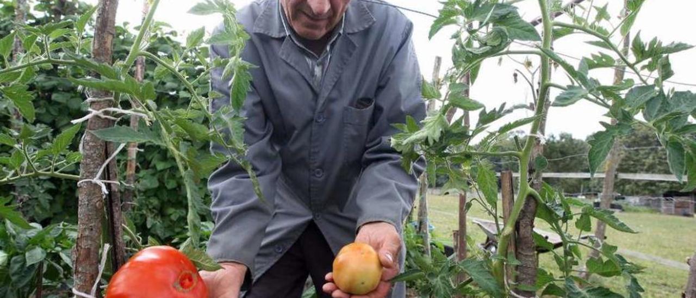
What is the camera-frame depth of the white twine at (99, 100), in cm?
87.7
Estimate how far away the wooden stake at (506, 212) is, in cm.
121.4
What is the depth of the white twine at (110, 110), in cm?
85.3
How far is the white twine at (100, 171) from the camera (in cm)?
86.4
